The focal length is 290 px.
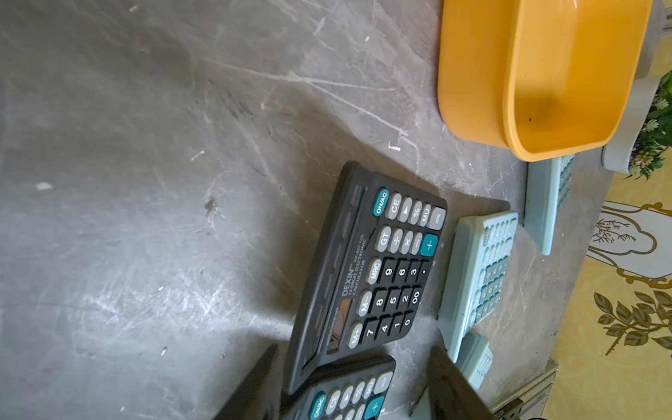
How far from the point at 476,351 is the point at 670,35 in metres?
0.781

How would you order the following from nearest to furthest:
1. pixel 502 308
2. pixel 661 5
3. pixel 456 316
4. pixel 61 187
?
pixel 61 187, pixel 456 316, pixel 502 308, pixel 661 5

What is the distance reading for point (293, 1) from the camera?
144 millimetres

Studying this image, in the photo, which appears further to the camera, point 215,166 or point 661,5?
point 661,5

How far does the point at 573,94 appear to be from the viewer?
0.307 m

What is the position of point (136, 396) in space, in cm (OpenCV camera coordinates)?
(-10.2, 9.0, 15.5)

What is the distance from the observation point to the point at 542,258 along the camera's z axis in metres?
0.439

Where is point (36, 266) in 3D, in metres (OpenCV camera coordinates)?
(-0.119, 0.021, 0.120)

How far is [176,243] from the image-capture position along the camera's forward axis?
14.6 centimetres

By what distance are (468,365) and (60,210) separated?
326 mm

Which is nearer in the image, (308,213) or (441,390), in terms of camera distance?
(441,390)

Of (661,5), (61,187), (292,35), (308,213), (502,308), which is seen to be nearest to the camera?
(61,187)

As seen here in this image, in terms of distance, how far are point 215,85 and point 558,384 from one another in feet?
2.982

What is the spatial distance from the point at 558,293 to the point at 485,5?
0.568 meters

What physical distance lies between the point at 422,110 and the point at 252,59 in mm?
129

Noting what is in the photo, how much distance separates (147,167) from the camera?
13.1 centimetres

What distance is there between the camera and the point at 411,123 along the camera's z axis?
0.210 m

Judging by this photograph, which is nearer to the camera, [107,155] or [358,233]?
[107,155]

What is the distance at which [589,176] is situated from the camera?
18.48 inches

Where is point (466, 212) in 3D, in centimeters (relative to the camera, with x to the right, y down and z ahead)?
(13.3, 0.2, 28.4)

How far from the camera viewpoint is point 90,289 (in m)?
0.132

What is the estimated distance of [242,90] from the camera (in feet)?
0.468

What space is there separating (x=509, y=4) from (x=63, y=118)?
21.6cm
